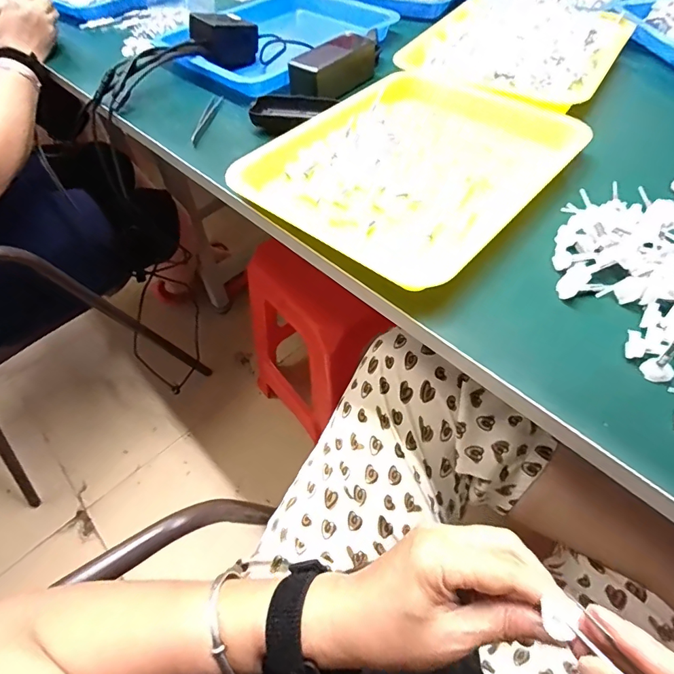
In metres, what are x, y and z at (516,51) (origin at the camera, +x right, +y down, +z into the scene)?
(0.237, -0.378, 0.577)

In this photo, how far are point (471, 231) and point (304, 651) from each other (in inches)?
13.86

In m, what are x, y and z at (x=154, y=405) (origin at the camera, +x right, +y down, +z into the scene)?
(-0.479, 0.181, 1.146)

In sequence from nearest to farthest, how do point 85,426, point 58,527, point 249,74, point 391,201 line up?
1. point 391,201
2. point 249,74
3. point 58,527
4. point 85,426

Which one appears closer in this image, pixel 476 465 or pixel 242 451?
pixel 476 465

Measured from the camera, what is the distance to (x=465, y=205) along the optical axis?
0.431m

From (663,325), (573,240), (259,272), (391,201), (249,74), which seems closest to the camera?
(663,325)

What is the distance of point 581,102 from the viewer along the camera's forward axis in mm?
545

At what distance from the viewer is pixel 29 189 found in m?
0.718

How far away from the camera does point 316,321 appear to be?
0.719m

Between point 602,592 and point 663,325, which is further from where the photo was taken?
point 602,592

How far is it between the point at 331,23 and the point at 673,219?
0.742 metres

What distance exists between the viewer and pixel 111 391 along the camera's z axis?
1185 millimetres

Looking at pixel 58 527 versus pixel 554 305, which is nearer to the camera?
pixel 554 305

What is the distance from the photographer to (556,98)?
55.4 centimetres

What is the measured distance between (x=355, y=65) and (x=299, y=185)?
0.251 meters

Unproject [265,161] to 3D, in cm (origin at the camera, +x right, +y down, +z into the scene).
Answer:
(-7.5, -18.6, 46.2)

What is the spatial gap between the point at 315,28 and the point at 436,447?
2.725ft

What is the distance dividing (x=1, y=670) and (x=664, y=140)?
72.7 cm

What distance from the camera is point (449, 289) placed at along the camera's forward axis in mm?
373

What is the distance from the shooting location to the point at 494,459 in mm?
422

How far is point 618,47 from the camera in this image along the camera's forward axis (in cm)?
60.3

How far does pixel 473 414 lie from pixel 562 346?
12.4cm
